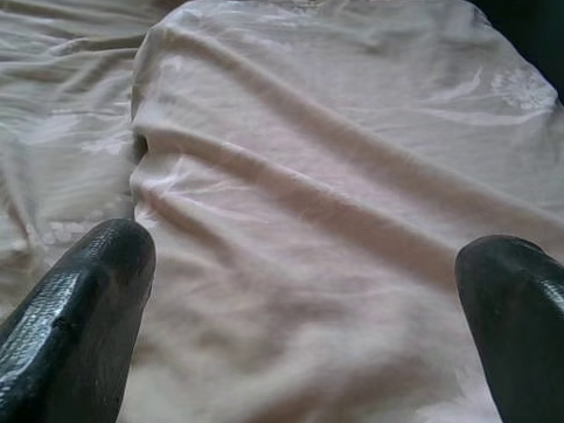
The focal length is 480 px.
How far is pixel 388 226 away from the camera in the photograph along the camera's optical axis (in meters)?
0.28

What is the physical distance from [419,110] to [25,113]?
1.240 ft

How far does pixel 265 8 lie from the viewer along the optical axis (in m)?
0.49

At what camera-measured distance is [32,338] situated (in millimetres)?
60

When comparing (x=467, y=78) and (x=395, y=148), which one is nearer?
(x=395, y=148)

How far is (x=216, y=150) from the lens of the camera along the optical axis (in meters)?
0.33

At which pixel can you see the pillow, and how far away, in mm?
(339, 229), 286 mm

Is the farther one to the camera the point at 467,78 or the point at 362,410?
the point at 467,78

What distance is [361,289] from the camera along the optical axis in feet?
0.84

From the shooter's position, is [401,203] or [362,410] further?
[401,203]

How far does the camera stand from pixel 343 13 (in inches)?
19.29

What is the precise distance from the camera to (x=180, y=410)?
0.20m

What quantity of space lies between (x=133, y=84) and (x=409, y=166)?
301 millimetres

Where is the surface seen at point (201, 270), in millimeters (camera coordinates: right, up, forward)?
(-45, -33, 257)

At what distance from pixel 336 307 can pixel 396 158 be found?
0.14 m

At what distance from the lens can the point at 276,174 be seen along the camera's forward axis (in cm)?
30.6

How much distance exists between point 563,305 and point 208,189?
254 millimetres

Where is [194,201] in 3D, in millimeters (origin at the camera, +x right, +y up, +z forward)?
(-56, 6, 298)
